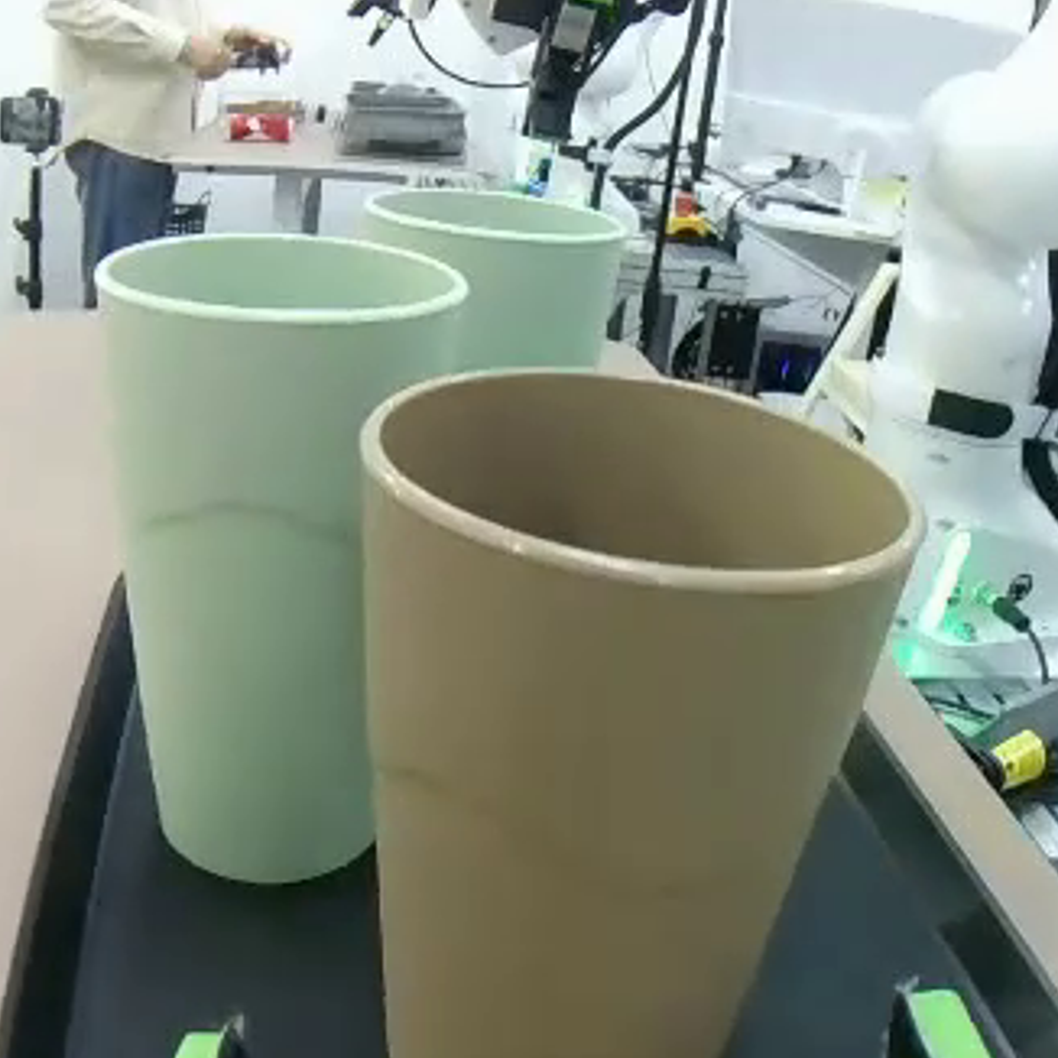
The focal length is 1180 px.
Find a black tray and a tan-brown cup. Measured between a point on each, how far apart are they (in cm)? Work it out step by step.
Black tray: pixel (141, 949), depth ≈ 27.8 cm
Tan-brown cup: pixel (640, 576), depth ≈ 14.1 cm
Gap in the image plane ≈ 14.7 cm
Depth gap = 27.8 - 14.1 = 13.7 cm
Total distance = sqrt(gap in the image plane^2 + depth gap^2) = sqrt(14.7^2 + 13.7^2) = 20.1 cm
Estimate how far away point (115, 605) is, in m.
0.410
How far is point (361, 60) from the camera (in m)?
2.711
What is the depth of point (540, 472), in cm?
21.6
